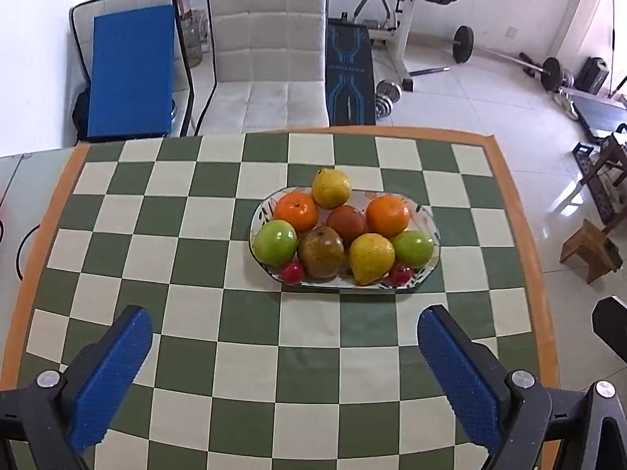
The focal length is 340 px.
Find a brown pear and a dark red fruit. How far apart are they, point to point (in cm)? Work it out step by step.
Brown pear: pixel (321, 252), depth ≈ 41.0 cm
Dark red fruit: pixel (347, 222), depth ≈ 44.2 cm
Gap across the image ≈ 5.3 cm
Depth gap = 44.2 − 41.0 = 3.2 cm
Distance = √(gap across the image² + depth gap²) = √(5.3² + 3.2²) = 6.2 cm
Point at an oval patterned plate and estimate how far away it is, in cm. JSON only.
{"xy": [428, 219], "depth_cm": 48.1}
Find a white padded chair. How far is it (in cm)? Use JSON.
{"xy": [267, 57], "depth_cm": 110.8}
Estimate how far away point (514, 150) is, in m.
1.604
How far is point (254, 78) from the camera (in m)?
1.169
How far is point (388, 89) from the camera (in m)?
1.684
